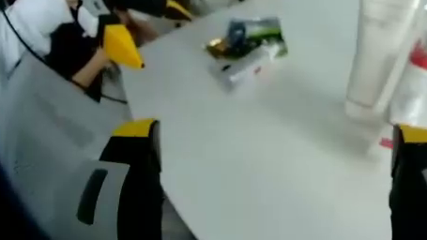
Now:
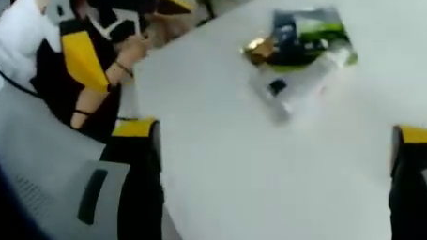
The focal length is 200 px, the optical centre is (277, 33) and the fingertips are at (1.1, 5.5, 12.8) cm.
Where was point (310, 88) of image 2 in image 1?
[247, 67]
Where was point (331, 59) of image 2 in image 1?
[266, 51]
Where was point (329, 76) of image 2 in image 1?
[262, 62]
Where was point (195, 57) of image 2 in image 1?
[170, 52]
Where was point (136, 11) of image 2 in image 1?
[148, 13]
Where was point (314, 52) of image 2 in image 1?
[255, 47]
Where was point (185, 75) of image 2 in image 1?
[162, 64]
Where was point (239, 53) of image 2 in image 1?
[202, 49]
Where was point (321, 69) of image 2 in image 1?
[256, 57]
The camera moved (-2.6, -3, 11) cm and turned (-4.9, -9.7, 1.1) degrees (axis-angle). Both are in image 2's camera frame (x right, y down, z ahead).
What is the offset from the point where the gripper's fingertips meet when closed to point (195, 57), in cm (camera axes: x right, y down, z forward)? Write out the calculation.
Match in image 1: (170, 52)
Lens distortion: large, but it has little effect on this depth
Without the rotation = (170, 52) rotated by (4.9, 9.7, -1.1) degrees = (211, 36)
Disparity in y = 36 − 57 = -21 px
Pixels from centre = 36 − 33 = 3 px
Depth = (focal length × move down − pixels from centre × move ahead) ÷ disparity = (200 × (-3) − 3 × 11) ÷ (-21) = (-600 − 33) ÷ (-21) = -633 ÷ (-21) = 30.1 cm
Right of the camera ≈ -13.2 cm
Down from the camera ≈ 3.9 cm
From the fingertips = (right, down, depth) − fingertips = (-13.2, 3.9, 30.1) − (1.1, 5.5, 12.8) = (-14.3, -1.6, 17.3) cm
Would closing now pinch that exact spot? no
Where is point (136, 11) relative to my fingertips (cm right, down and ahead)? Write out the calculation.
Match in image 1: (148, 13)
Lens distortion: too large to triangulate
Depth by eye ≈ 19.1 cm
Right of the camera ≈ -16.6 cm
Down from the camera ≈ -2.6 cm
From the fingertips = (right, down, depth) − fingertips = (-16.6, -2.6, 19.1) − (1.1, 5.5, 12.8) = (-17.7, -8.1, 6.3) cm
Would closing now pinch that exact spot? no
